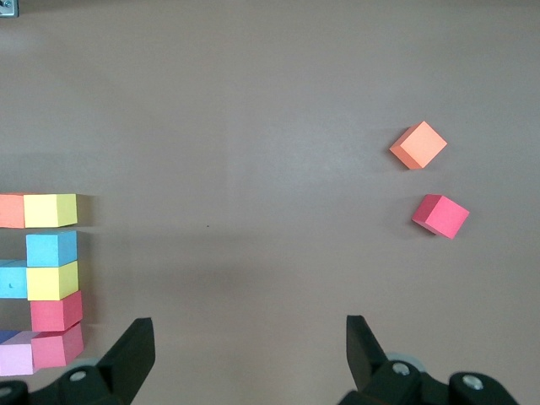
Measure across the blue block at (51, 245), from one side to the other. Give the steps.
Real size ≈ 6.5 cm
Opposite edges: (51, 231), (52, 266)
Apparent size = √((52 - 51)² + (266 - 231)²) = 35 px
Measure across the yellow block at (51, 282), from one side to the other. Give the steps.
Real size ≈ 6.1 cm
Opposite edges: (51, 267), (53, 299)
Apparent size = √((53 - 51)² + (299 - 267)²) = 32 px
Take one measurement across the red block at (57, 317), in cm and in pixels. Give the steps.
Real size ≈ 5.8 cm
Opposite edges: (54, 301), (61, 331)
Apparent size = √((61 - 54)² + (331 - 301)²) = 31 px
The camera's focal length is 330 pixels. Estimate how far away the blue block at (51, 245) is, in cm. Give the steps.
Distance = focal length · real size / apparent size = 330 · 6.5 / 35 = 61.3 cm
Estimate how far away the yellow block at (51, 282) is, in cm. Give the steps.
Distance = focal length · real size / apparent size = 330 · 6.1 / 32 = 62.9 cm
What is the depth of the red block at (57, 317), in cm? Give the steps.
Distance = focal length · real size / apparent size = 330 · 5.8 / 31 = 61.7 cm
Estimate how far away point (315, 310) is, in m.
0.670
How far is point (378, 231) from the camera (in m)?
0.660
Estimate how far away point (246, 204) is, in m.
0.657
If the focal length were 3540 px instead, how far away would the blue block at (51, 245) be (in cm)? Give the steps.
Distance = focal length · real size / apparent size = 3540 · 6.5 / 35 = 657.4 cm
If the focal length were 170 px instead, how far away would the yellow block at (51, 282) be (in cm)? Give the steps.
Distance = focal length · real size / apparent size = 170 · 6.1 / 32 = 32.4 cm
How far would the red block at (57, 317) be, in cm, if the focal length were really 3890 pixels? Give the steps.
Distance = focal length · real size / apparent size = 3890 · 5.8 / 31 = 727.8 cm
